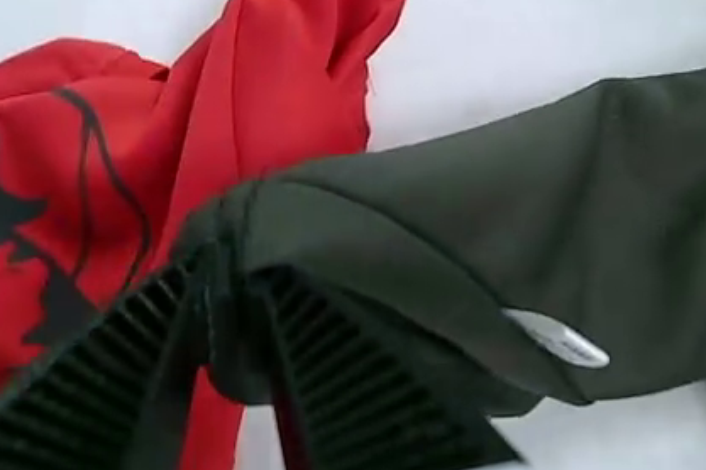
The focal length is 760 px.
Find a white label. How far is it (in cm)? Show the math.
Location: (557, 338)
Opposite edges: (509, 309), (603, 366)
Size in pixels = √((603 - 509)² + (366 - 309)²) = 110 px
True size ≈ 2.7 cm
Distance = focal length × true size / size in pixels = 760 × 2.7 / 110 = 18.7 cm
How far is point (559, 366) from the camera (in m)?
0.189
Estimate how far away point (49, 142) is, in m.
0.248
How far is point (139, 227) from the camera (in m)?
0.243
